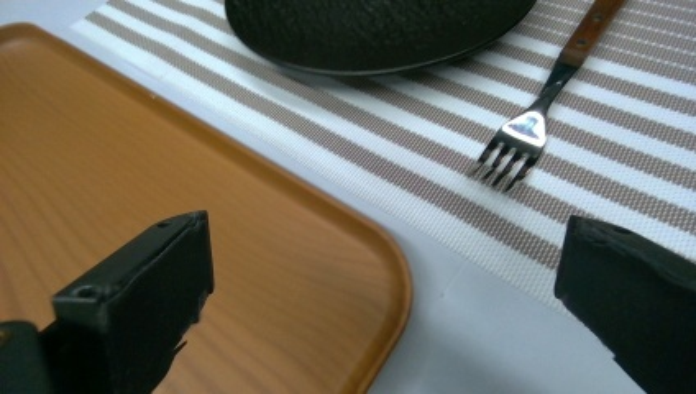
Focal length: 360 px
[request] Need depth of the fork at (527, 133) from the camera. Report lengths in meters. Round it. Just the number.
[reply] 0.18
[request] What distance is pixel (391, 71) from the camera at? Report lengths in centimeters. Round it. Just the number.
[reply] 19
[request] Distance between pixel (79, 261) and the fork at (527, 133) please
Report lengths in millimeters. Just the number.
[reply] 233
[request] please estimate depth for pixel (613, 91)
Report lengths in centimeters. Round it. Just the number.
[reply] 19
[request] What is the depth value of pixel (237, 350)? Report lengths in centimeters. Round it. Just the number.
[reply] 14
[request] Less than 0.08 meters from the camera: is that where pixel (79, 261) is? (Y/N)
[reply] N
